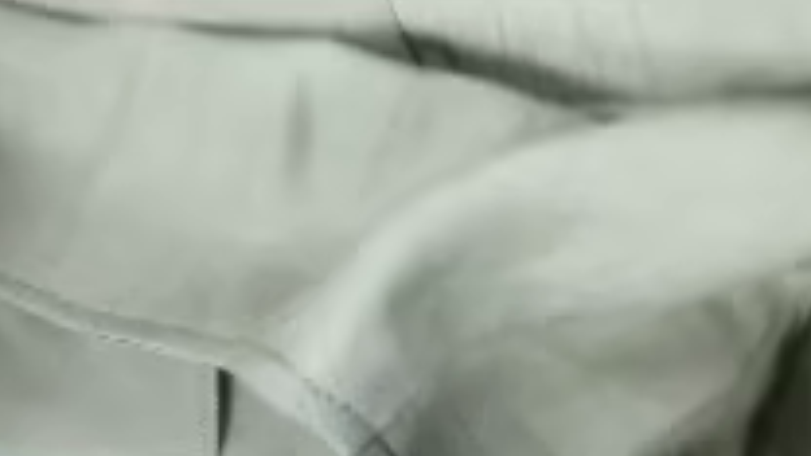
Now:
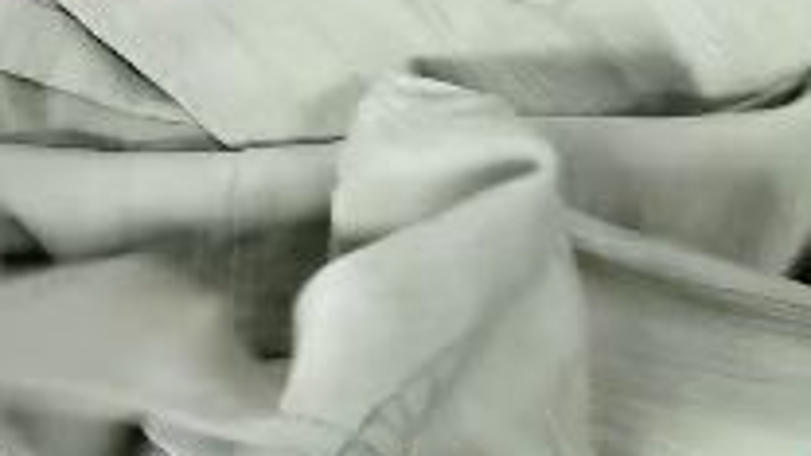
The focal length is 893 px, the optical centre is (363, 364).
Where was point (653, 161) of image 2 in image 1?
out of view
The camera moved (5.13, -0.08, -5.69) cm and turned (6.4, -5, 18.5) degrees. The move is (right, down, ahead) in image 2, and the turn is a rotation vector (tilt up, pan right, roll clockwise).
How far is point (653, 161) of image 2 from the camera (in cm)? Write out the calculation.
Same point in image 1: out of view, so can't triangulate
Depth ≈ 23.5 cm
